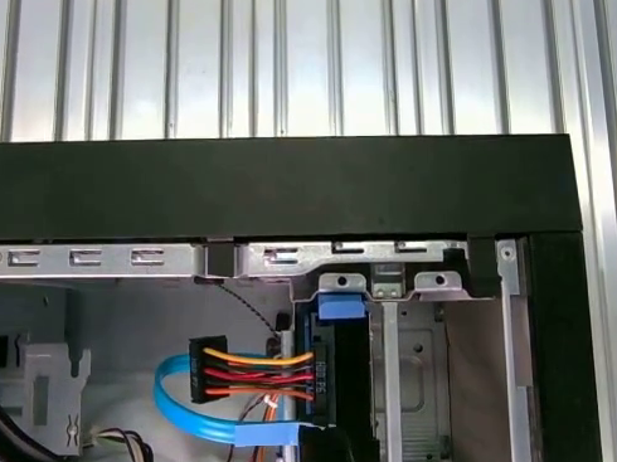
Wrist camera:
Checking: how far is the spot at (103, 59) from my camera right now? about 36.6cm
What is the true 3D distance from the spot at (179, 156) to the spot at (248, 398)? about 20.5cm
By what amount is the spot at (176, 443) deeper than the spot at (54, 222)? about 15.5cm
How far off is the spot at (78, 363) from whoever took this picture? about 27.2cm
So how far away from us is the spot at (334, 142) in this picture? about 17.5cm
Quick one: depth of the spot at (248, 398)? about 32.6cm
